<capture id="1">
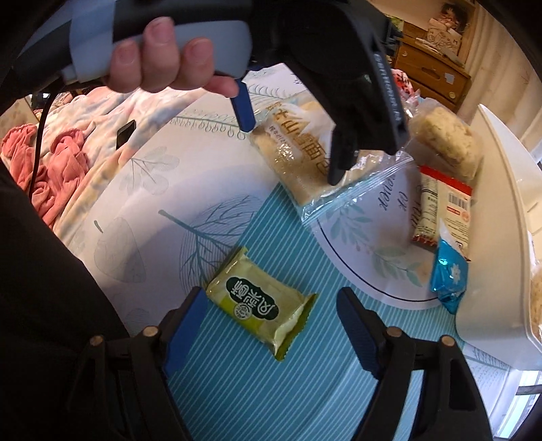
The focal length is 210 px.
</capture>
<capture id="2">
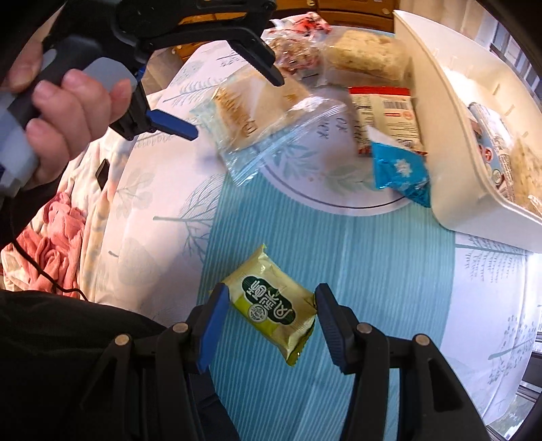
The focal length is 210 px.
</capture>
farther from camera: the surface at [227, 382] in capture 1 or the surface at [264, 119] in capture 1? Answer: surface at [264, 119] in capture 1
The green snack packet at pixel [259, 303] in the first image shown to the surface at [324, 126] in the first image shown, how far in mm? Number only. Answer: 160
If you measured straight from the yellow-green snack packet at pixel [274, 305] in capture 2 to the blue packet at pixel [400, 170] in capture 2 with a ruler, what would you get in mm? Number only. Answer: 129
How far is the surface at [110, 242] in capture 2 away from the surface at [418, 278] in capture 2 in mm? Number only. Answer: 367
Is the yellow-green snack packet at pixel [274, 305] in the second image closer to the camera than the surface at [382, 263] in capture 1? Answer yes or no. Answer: yes
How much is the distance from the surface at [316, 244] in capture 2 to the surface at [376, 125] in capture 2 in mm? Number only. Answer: 128
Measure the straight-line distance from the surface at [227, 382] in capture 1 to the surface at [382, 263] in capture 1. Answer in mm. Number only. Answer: 147
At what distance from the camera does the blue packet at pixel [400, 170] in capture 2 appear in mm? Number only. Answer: 126
